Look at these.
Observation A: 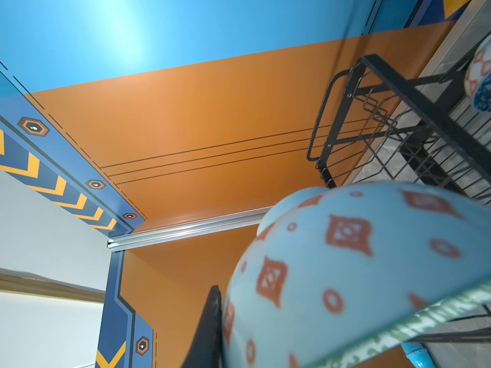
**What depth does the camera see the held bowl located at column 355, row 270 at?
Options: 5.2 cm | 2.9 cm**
5.2 cm

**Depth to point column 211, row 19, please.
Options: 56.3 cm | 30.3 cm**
30.3 cm

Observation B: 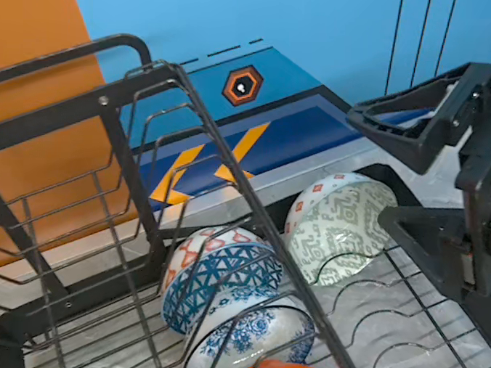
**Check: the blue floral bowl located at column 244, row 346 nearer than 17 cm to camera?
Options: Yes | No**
No

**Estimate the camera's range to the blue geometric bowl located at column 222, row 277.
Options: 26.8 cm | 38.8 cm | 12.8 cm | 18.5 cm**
38.8 cm

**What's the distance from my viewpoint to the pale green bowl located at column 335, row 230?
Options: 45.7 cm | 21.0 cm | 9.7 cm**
45.7 cm

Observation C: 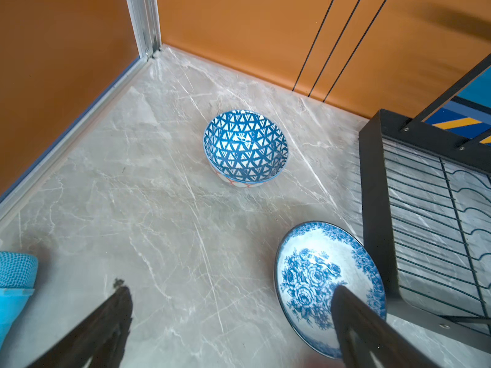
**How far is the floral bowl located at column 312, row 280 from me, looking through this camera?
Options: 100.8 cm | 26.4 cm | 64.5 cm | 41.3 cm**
26.4 cm

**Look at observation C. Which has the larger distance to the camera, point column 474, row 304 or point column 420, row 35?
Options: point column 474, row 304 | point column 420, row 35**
point column 420, row 35

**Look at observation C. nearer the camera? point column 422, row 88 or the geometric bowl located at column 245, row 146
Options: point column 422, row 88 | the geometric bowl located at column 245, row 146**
the geometric bowl located at column 245, row 146

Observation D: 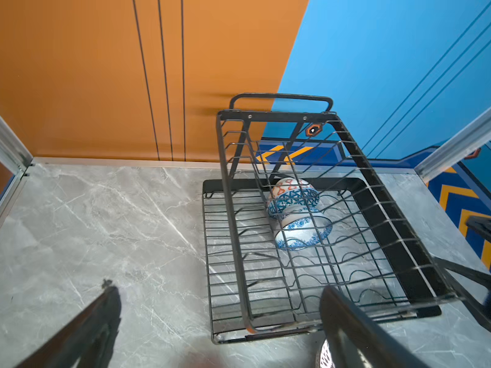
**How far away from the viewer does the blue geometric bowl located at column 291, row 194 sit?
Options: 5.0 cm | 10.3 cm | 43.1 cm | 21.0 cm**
43.1 cm

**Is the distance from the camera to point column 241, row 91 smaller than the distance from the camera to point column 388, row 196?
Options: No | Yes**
No

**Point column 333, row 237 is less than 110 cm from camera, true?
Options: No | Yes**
Yes

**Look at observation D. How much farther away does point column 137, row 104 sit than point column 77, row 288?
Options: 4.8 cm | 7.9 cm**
7.9 cm

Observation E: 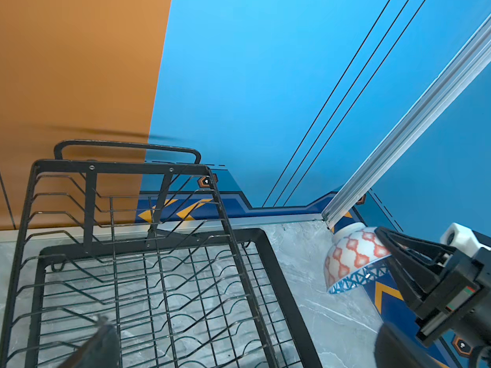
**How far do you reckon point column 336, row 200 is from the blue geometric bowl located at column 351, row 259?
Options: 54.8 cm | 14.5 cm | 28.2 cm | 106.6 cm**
54.8 cm

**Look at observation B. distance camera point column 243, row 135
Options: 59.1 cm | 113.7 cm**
59.1 cm

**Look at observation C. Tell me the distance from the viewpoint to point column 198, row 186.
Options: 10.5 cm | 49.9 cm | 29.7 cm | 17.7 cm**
29.7 cm

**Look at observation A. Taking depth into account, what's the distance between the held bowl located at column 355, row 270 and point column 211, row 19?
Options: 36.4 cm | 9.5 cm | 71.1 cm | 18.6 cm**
36.4 cm

